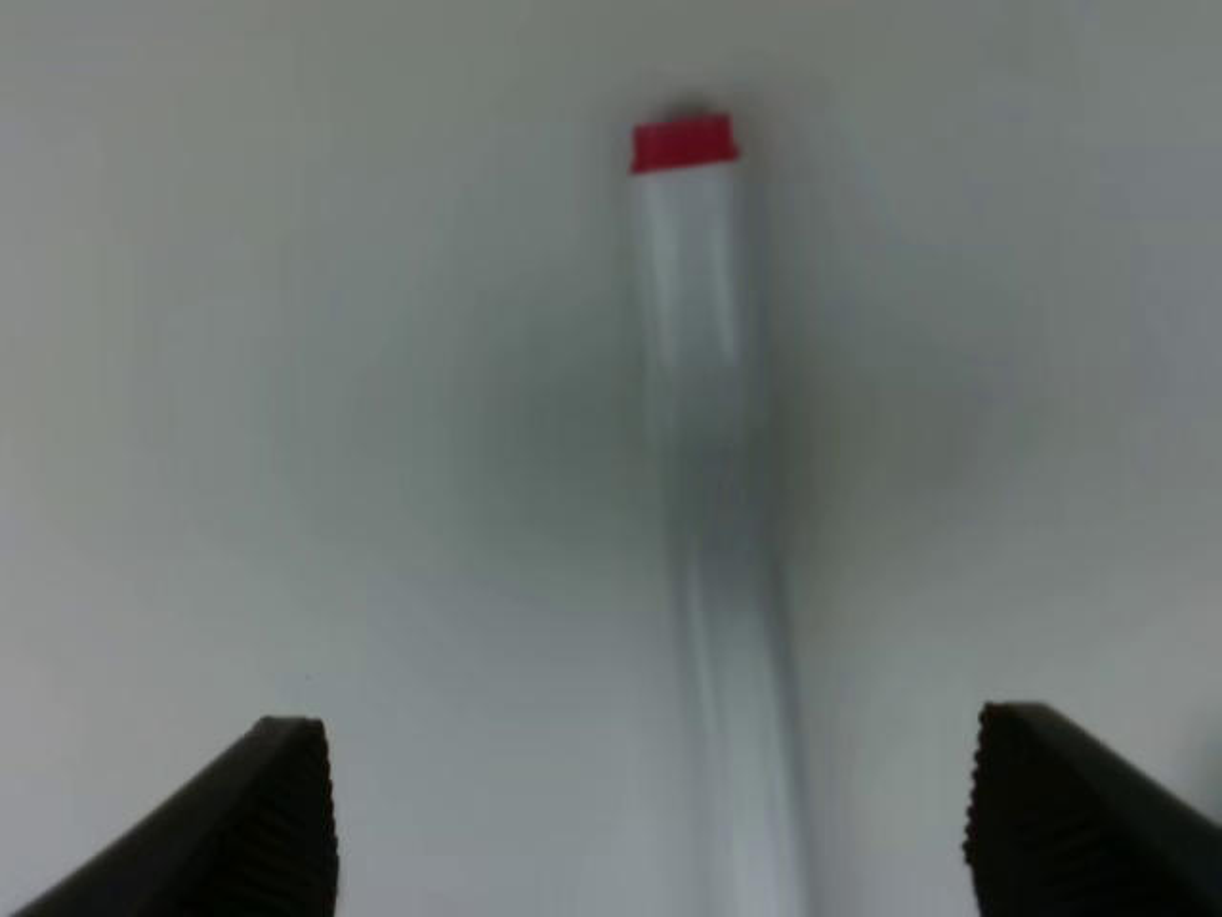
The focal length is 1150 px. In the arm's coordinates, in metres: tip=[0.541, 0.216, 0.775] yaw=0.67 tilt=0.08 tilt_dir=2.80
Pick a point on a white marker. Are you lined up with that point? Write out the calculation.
White marker: pixel (711, 533)
Going straight down, the gripper lands at: (654, 566)
Error right in the picture ≈ 0.008 m
Error up in the picture ≈ 0.005 m
Picture right, in the arm's axes = (cos(yaw), sin(yaw)) = (cos(0.67), sin(0.67)) = (0.784, 0.621)
Picture up, in the arm's axes = (-sin(yaw), cos(yaw)) = (-0.621, 0.784)
Move = error right * picture right + error up * picture up = 0.008 * (0.784, 0.621) + 0.005 * (-0.621, 0.784) = (0.003, 0.009) m
Goal = tip + move = (0.541, 0.216) + (0.003, 0.009) = (0.544, 0.225) m
Distance to move = sqrt(0.003^2 + 0.009^2) = 0.009 m
Lined up (within 0.02 m)? 0.009 < 0.02, so yes
